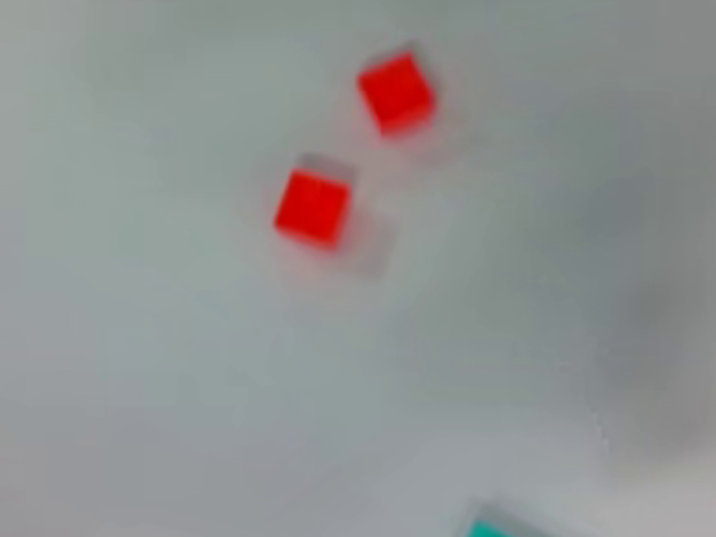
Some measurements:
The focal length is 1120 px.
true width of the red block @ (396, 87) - 16 mm
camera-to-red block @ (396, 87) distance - 291 mm
